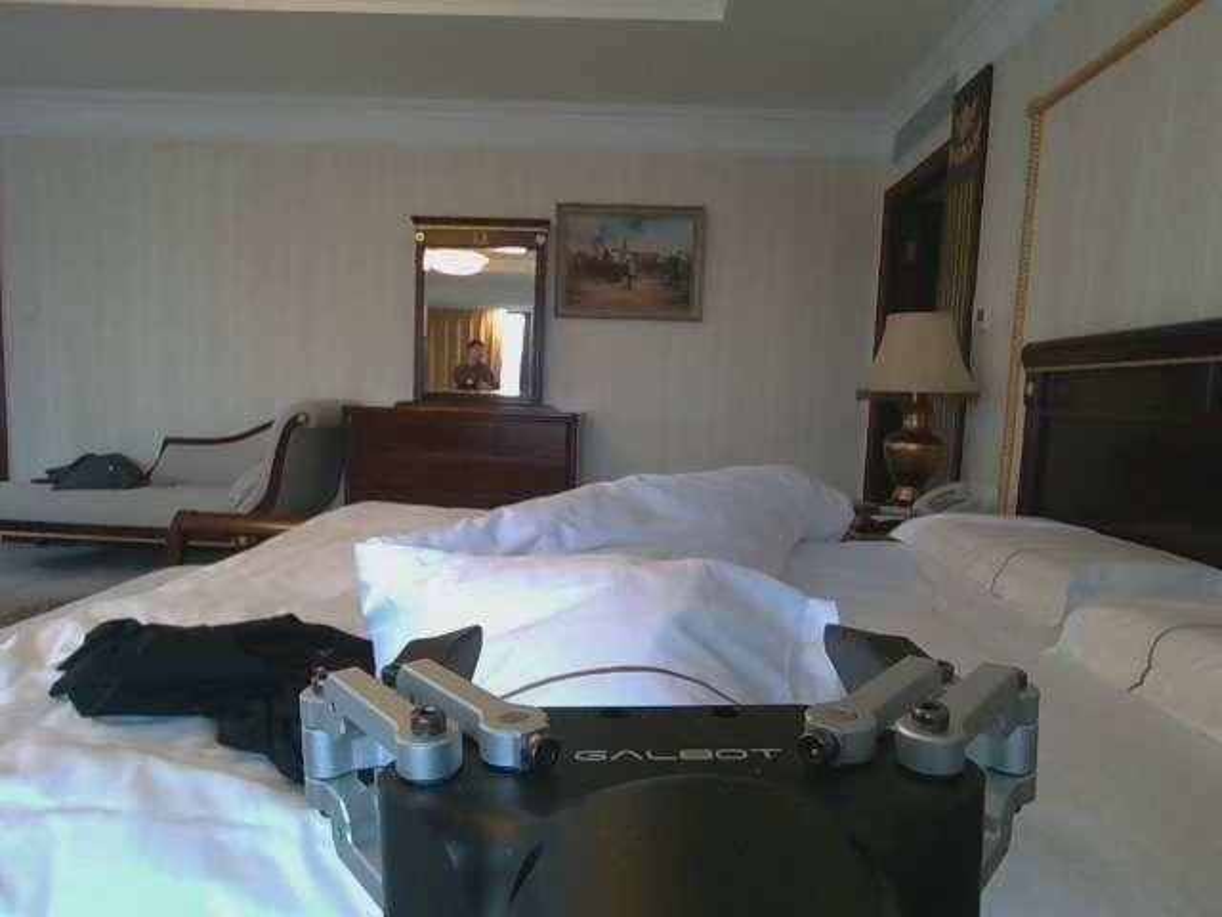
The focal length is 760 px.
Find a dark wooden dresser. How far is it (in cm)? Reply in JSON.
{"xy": [482, 457], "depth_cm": 351.5}
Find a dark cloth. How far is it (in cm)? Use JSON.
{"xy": [96, 472], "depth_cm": 369.6}
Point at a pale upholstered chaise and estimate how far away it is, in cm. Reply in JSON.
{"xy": [277, 469], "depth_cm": 330.1}
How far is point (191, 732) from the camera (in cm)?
73.9
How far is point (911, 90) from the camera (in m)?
3.368
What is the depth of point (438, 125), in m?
3.784
